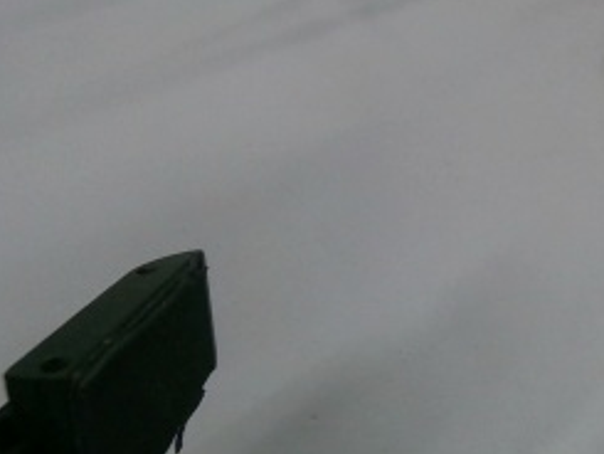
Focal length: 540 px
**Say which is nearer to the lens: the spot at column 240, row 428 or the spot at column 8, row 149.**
the spot at column 240, row 428

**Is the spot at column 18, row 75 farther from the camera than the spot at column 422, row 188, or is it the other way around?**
the spot at column 18, row 75

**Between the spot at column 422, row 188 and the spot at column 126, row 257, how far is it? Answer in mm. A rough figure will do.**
93 millimetres

